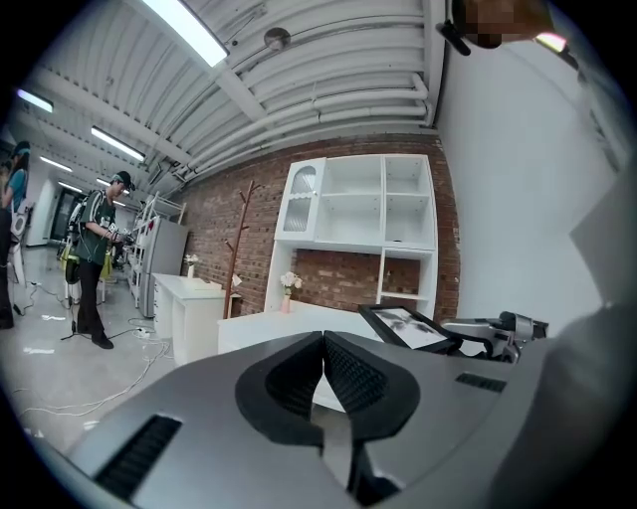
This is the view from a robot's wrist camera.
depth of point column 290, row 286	101.2 cm
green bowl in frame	no
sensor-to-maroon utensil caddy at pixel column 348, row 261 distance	not found
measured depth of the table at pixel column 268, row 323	79.5 cm
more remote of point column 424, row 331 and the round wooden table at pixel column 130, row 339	not found
